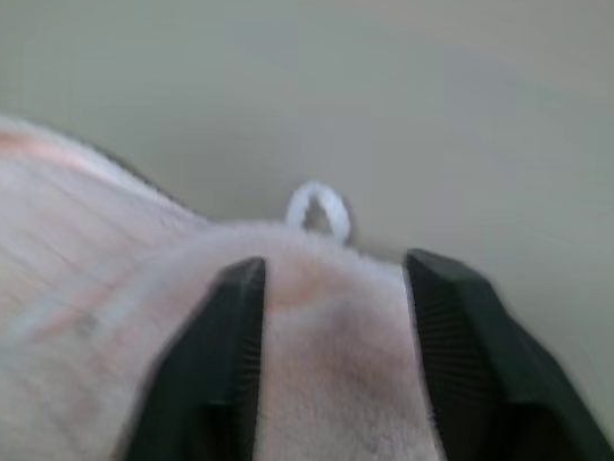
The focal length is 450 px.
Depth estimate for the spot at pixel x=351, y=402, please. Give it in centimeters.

It's roughly 9.5 cm from the lens.

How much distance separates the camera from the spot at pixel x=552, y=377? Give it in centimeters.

Depth: 6.3 cm.

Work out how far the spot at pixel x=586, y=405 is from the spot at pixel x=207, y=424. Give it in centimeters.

My estimate is 5.2 cm.

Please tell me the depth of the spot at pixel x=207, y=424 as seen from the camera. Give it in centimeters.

That's 5.8 cm.

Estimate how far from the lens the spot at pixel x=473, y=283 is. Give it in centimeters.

Roughly 7.6 cm from the viewpoint.

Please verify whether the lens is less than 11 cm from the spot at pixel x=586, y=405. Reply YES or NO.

YES

